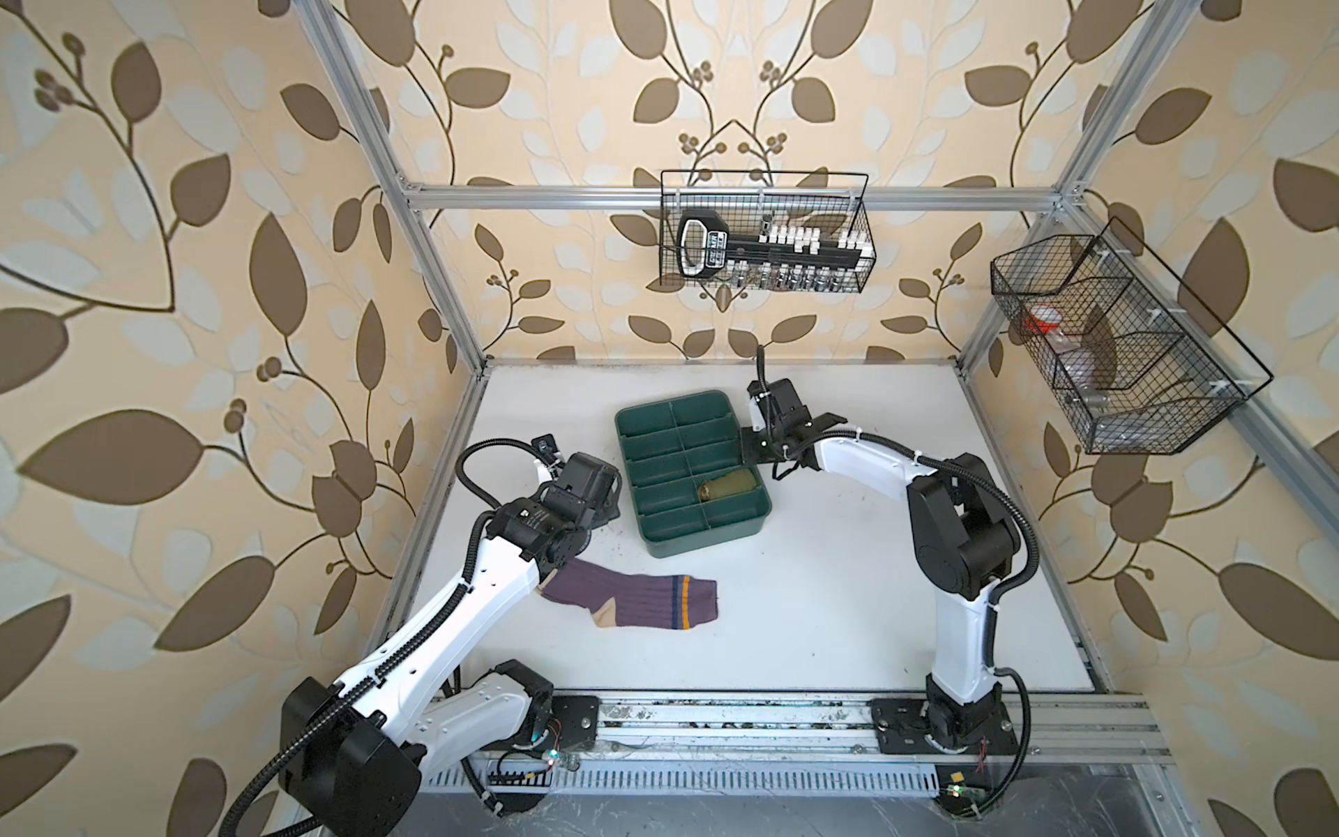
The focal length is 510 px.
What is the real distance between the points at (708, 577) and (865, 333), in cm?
67.3
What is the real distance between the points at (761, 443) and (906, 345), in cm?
59.5
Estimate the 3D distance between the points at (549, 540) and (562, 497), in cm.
7.7
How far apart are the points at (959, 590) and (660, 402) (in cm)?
66.3
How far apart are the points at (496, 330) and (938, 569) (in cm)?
103.9
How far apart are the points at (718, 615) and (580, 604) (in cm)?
23.0
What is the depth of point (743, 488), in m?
0.941
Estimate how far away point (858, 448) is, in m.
0.648
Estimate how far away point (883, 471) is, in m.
0.596
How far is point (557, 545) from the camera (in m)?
0.539
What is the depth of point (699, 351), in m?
1.244
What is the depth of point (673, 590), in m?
0.873
